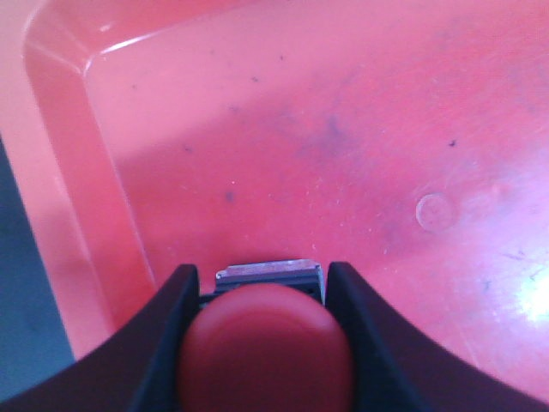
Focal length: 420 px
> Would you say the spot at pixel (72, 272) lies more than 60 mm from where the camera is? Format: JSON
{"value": true}
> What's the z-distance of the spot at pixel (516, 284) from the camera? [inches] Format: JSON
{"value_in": 7.1}
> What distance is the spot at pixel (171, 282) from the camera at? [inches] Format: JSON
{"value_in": 4.1}
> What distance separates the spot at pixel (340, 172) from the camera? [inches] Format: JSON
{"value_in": 7.2}
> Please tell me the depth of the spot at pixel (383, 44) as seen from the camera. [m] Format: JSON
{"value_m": 0.190}
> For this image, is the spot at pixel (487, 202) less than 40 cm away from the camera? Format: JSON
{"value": true}
